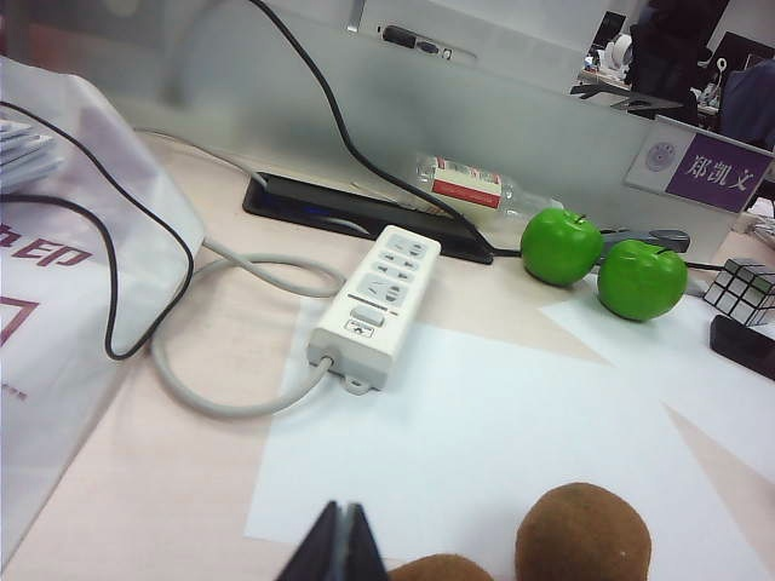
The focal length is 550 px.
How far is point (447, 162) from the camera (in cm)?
63.0
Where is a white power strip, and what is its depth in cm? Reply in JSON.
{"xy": [377, 304], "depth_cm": 38.5}
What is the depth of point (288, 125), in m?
0.636
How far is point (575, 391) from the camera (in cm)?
42.5
